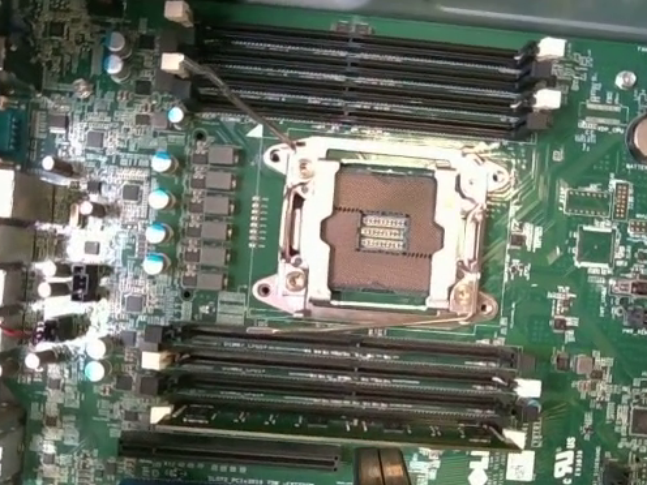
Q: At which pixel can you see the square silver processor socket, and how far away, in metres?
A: (376, 235), 0.217 metres
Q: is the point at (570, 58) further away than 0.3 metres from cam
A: No
